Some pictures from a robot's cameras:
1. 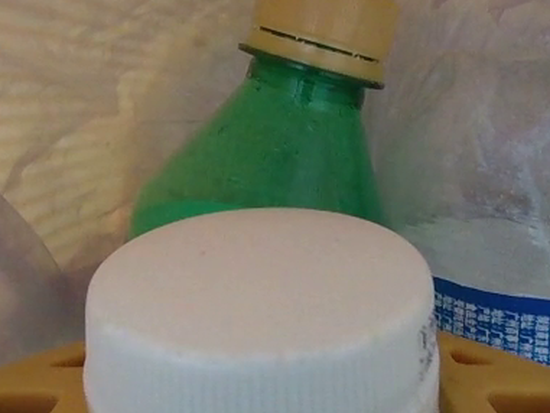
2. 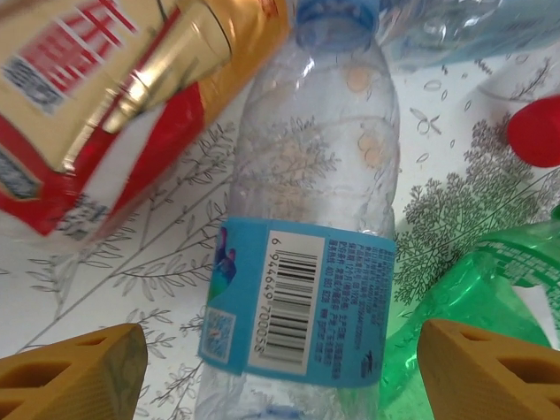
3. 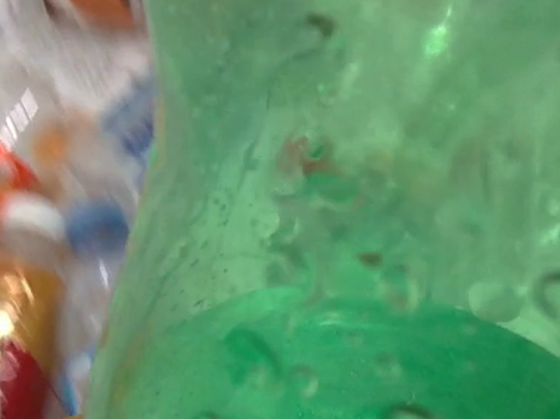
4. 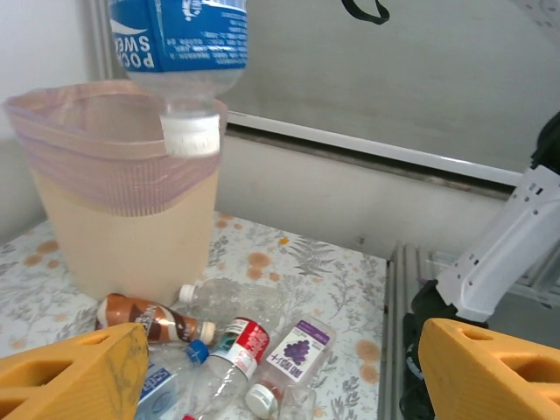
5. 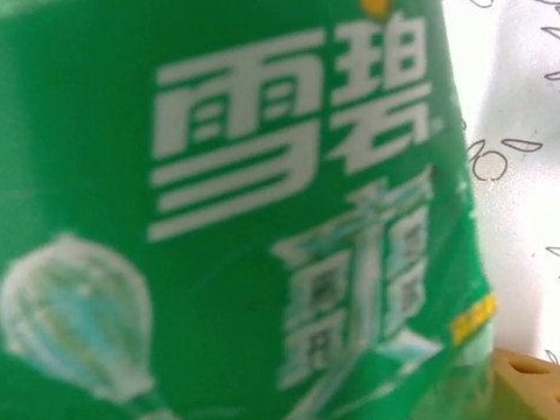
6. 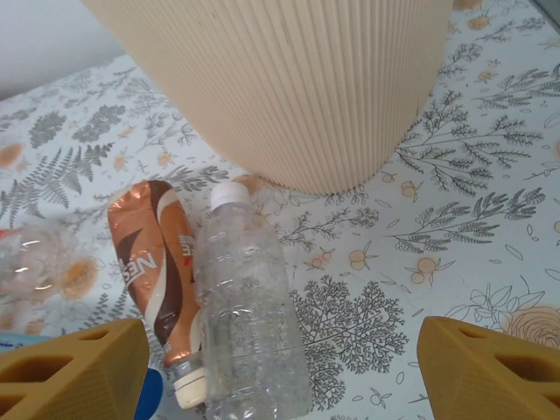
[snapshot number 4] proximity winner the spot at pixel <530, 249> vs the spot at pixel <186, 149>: spot at pixel <186, 149>
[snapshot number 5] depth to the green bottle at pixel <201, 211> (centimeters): 4.7
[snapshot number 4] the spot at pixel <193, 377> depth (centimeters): 45.1
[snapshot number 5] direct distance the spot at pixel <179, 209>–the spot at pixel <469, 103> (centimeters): 5.8
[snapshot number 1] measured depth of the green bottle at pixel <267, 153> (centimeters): 11.3
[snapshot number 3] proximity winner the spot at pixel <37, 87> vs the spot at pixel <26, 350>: spot at pixel <26, 350>
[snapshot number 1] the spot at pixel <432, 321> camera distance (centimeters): 6.5
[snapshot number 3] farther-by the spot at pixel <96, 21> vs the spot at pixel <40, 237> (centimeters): 8.2
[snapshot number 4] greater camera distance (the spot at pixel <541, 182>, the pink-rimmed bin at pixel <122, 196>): pink-rimmed bin at pixel <122, 196>
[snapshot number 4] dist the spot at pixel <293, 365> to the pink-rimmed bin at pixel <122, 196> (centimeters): 30.8
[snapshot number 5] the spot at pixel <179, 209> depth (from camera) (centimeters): 4.7
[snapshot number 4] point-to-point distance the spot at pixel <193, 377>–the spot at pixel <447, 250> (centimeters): 65.8
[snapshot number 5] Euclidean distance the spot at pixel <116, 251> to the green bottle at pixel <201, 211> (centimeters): 0.9
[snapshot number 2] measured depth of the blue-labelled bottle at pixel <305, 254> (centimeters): 8.4
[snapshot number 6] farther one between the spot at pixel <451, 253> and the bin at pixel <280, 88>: spot at pixel <451, 253>
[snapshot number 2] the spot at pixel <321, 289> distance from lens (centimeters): 8.3
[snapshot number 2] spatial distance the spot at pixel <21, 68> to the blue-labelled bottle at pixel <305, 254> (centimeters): 7.4
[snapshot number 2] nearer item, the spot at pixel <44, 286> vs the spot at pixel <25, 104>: spot at pixel <25, 104>
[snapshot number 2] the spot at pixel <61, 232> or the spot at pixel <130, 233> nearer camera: spot at pixel <61, 232>
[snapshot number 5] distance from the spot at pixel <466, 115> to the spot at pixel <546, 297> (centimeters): 3.9
